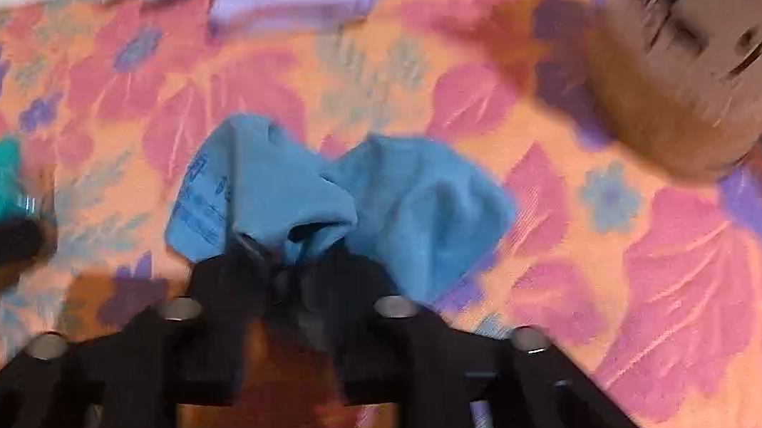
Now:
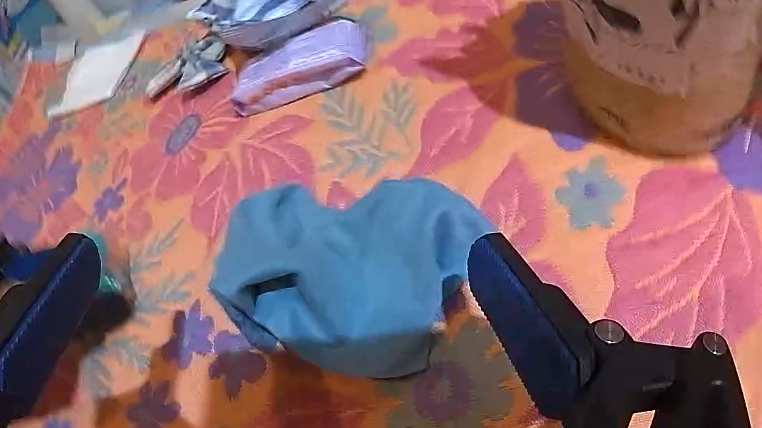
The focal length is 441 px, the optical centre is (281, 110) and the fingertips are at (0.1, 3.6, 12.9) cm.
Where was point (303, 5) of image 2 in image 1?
out of view
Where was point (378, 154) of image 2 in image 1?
[382, 114]
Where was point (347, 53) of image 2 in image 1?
out of view
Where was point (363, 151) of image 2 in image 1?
[363, 106]
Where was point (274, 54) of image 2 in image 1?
out of view
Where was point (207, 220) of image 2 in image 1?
[164, 155]
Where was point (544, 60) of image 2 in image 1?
[562, 56]
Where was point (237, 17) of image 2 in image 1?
out of view
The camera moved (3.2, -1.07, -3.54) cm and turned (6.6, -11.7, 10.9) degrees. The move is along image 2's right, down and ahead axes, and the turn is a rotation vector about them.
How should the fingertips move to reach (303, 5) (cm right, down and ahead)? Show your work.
Match in image 1: out of view, so can't triangulate
Depth by eye ≈ 25.3 cm
Right of the camera ≈ 1.3 cm
Down from the camera ≈ -6.2 cm
From the fingertips = (right, down, depth) − fingertips = (1.3, -6.2, 25.3) − (0.1, 3.6, 12.9) = (1.2, -9.8, 12.4) cm
Between the fingers? no
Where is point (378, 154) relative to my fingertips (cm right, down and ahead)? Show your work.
Match in image 1: (382, 114)
Lens distortion: small
With the camera's turn undone = (382, 114) rotated by (-6.6, 11.7, -10.9) degrees = (487, 137)
Disparity in x = 487 − 378 = 109 px
Pixels from centre = 487 − 281 = 206 px
Depth = (focal length × move right − pixels from centre × move ahead) / disparity = (441 × 3.2 − 206 × (-3.54)) / 109 = (1411.2 − (-729.24)) / 109 = 2140.44 / 109 = 19.6 cm
Right of the camera = (x − centre x) × depth / focal length = (378 − 281) × 19.6 / 441 = 4.3 cm
Down from the camera = (y − centre y) × depth / focal length = (154 − 110) × 19.6 / 441 = 2.0 cm
From the fingertips = (right, down, depth) − fingertips = (4.3, 2.0, 19.6) − (0.1, 3.6, 12.9) = (4.2, -1.6, 6.7) cm
Between the fingers? no
